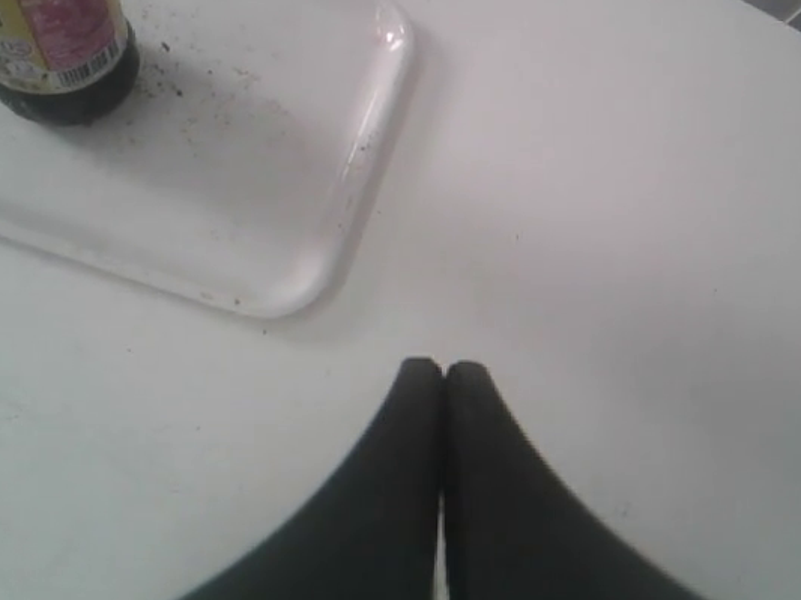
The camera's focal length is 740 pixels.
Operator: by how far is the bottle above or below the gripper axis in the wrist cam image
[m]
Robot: up 0.040 metres
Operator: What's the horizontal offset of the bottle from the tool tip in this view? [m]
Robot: left 0.145 metres
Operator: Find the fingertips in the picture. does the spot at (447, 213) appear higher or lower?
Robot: higher
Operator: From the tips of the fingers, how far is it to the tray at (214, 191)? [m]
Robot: 0.262 metres
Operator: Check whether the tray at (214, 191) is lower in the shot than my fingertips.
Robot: no
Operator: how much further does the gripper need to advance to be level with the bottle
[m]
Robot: 0.188 metres
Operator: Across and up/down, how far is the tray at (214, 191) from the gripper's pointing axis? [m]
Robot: left 0.106 metres / down 0.037 metres
